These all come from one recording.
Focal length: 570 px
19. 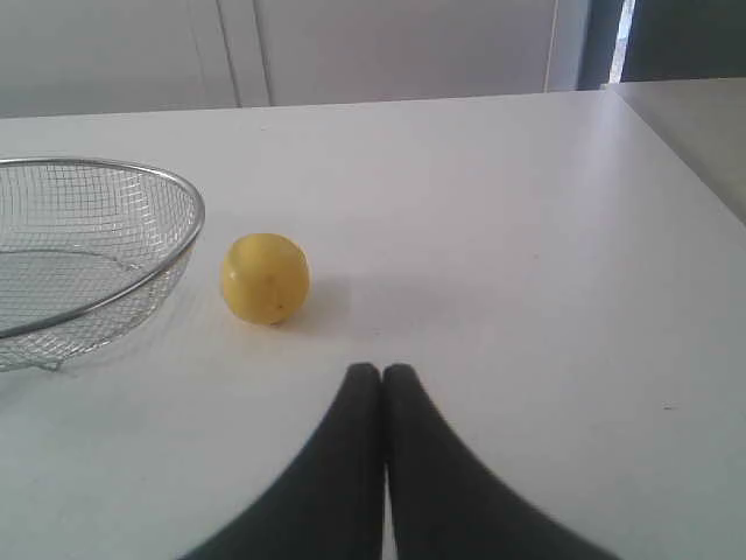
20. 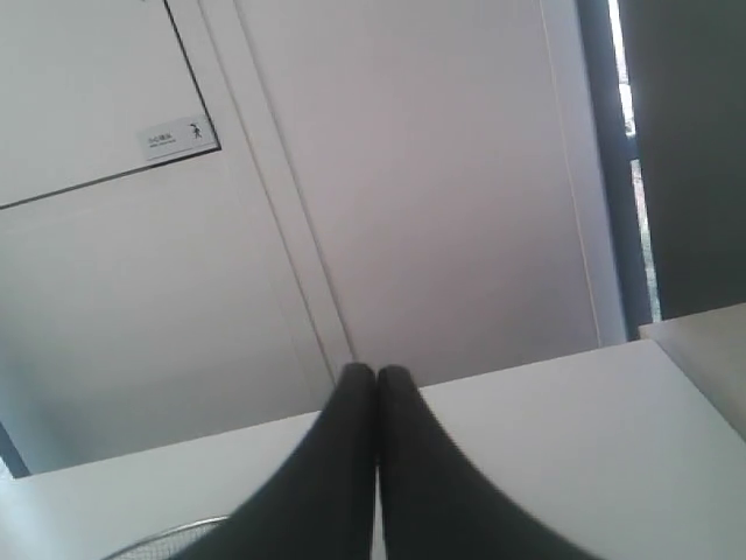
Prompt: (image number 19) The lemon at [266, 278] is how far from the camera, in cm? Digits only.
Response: 34.4

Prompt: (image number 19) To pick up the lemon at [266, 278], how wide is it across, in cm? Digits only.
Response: 5.5

